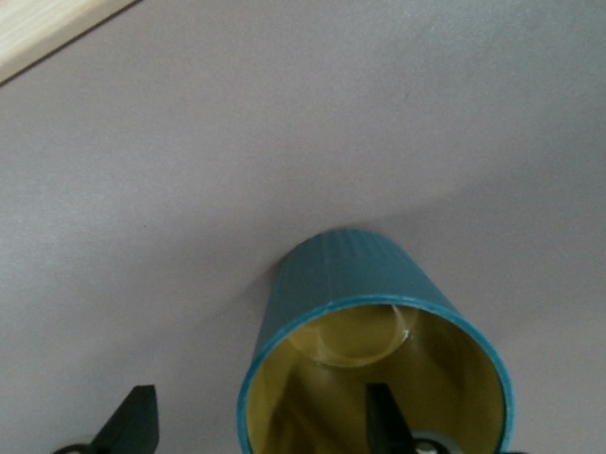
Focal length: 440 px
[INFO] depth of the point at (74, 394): 9 inches.
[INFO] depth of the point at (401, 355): 8 inches.
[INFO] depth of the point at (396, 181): 8 inches.
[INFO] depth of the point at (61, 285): 9 inches.
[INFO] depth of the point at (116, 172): 8 inches.
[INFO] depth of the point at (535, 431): 9 inches.
